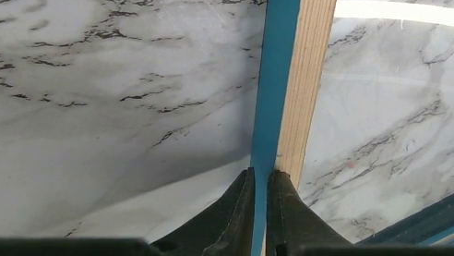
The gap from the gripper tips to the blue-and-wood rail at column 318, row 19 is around 7 cm.
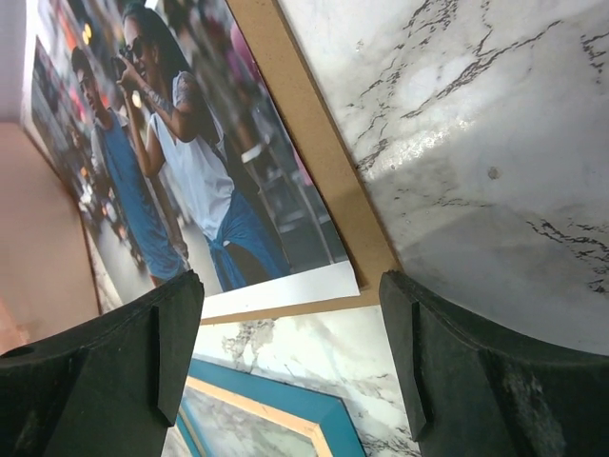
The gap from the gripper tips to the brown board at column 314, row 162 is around 5 cm.
